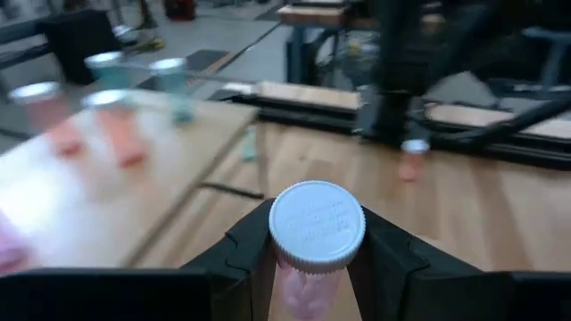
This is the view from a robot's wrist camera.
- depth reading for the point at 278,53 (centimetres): 318.9
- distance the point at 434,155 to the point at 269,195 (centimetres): 29.4
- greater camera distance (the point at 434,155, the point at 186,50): point at 186,50
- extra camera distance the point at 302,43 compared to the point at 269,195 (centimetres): 126.5
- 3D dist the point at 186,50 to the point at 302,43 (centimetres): 219.1
